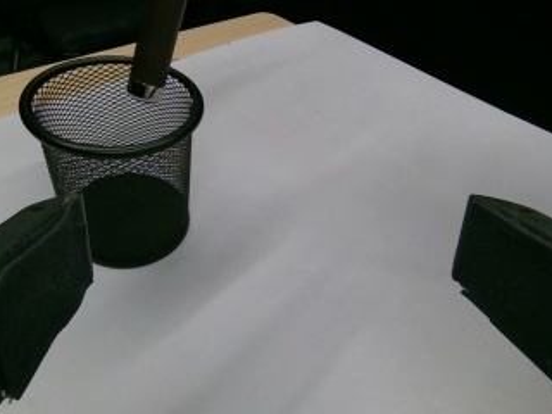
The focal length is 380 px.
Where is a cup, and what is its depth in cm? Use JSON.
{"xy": [114, 137], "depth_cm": 23.4}
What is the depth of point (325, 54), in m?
0.497
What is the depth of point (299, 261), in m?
0.262
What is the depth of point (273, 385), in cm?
20.3
